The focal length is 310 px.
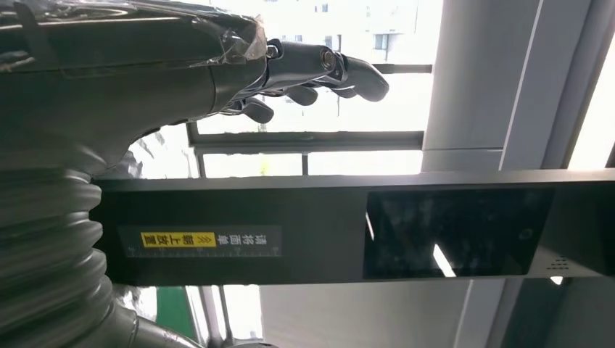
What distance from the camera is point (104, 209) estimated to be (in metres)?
0.372
